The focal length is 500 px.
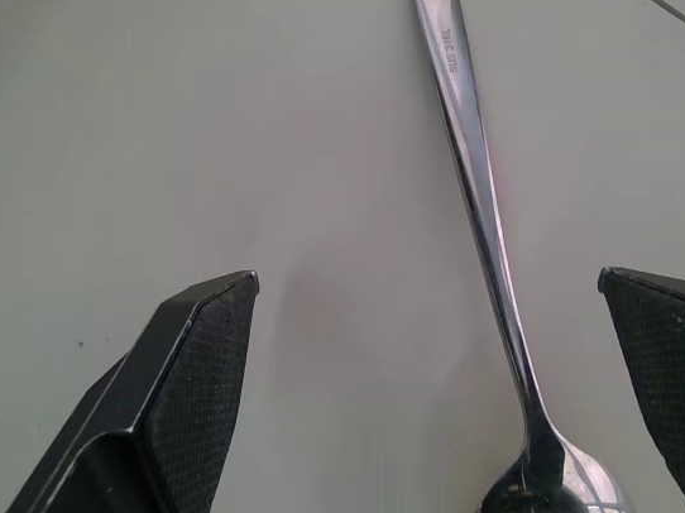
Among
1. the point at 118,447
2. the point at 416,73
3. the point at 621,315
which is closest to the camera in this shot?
the point at 118,447

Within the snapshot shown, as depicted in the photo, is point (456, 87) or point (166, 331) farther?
point (456, 87)

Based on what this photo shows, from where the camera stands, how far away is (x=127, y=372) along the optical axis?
6.4 centimetres

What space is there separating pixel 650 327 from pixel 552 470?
0.04 metres

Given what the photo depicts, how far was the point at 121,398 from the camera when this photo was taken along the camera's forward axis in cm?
6.0

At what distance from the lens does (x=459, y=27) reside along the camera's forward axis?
0.13m

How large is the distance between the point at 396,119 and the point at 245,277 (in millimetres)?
60

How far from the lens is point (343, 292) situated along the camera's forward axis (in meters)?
0.11

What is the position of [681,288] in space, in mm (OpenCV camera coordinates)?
(55, 5, 79)

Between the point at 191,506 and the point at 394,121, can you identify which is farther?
the point at 394,121

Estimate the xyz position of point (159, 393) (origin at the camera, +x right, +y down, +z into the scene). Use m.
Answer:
(-0.022, 0.017, 0.061)

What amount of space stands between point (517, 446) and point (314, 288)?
5.7cm

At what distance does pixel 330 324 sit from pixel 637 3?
137 millimetres

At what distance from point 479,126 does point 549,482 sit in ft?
0.26

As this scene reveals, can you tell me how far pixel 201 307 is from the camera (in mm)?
76

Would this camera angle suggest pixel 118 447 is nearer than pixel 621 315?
Yes

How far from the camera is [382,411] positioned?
0.354ft

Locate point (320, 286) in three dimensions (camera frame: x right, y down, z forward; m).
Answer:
(-0.005, 0.007, 0.114)

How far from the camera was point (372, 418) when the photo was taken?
0.11 meters

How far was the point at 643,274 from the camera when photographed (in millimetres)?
90

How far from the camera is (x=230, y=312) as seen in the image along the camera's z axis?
87mm

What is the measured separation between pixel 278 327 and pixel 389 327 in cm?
2.5

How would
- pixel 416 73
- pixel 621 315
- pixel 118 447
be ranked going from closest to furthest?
pixel 118 447 → pixel 621 315 → pixel 416 73
